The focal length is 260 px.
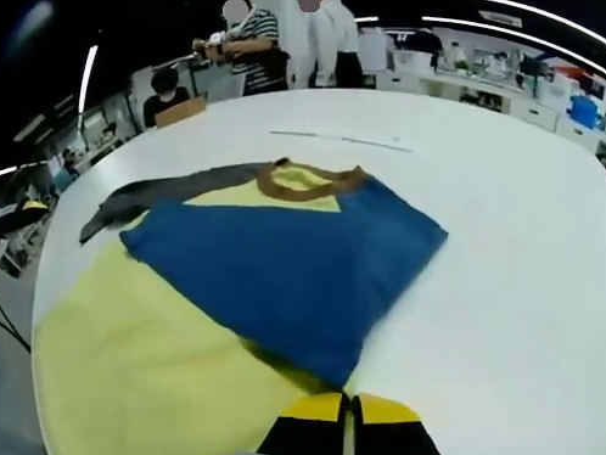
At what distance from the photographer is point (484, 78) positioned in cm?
350.9

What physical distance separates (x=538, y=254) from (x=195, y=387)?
273mm

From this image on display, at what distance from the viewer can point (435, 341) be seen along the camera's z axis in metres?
0.119

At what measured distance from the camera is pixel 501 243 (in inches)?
6.58

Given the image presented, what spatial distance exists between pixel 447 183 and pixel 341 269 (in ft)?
0.584

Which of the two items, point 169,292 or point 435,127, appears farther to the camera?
point 435,127

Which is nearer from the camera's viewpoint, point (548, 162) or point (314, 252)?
point (314, 252)

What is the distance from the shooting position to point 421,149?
13.27 inches

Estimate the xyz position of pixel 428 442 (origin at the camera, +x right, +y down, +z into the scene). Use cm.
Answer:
(3.7, 6.5, 5.1)

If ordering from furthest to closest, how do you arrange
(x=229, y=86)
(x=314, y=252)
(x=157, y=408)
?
(x=229, y=86)
(x=314, y=252)
(x=157, y=408)

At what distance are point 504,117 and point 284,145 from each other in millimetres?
659

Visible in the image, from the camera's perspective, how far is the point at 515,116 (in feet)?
4.494

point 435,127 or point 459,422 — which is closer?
point 459,422

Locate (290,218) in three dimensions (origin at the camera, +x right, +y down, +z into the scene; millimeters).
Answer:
(-11, -8, 222)

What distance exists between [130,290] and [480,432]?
0.279 m

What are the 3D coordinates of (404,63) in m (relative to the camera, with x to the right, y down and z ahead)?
(0.808, -1.525, 1.856)

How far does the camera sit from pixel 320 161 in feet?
1.099

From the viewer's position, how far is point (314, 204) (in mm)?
239

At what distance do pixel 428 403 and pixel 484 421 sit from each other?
0.033 m

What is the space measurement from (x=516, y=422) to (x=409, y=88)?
2391 mm

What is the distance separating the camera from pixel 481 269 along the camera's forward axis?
152 mm

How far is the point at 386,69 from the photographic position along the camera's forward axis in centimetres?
196.9

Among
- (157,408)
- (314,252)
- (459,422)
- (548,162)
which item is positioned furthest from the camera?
(548,162)
